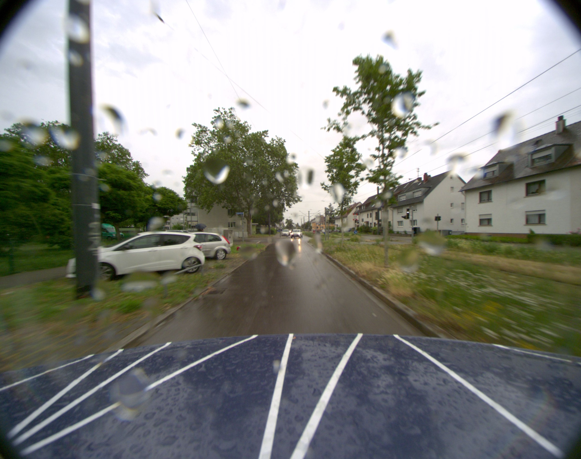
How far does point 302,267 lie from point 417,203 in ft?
120

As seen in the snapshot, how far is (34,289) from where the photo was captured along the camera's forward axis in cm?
546

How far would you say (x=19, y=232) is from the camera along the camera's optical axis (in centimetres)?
943

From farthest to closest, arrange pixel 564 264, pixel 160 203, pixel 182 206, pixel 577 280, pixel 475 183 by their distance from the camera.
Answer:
pixel 475 183, pixel 182 206, pixel 160 203, pixel 564 264, pixel 577 280

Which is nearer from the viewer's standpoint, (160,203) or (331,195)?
(331,195)

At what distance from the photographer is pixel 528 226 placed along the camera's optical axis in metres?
19.9

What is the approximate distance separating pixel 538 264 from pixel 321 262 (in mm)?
9318

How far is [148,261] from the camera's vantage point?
6492 mm

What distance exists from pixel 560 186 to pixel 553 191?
2.04 ft

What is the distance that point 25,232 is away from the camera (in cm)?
1038

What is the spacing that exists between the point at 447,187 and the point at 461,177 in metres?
2.81

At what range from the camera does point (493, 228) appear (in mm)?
23334

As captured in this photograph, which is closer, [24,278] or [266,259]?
[24,278]

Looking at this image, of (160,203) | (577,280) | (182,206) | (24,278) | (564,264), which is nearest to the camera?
(577,280)

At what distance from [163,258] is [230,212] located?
33.4 meters

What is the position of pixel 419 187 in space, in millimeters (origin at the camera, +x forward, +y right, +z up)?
(37383, 23374, 8072)

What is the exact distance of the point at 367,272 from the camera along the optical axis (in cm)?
618

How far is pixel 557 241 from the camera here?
15.2 meters

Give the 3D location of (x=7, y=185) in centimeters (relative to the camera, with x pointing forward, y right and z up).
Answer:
(652, -908, 149)

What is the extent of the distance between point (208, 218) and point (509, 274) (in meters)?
42.3

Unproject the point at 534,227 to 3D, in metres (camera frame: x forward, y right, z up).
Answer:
(19.41, 23.10, 0.40)

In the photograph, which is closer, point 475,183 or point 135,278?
point 135,278

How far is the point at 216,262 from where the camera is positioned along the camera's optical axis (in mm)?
10428
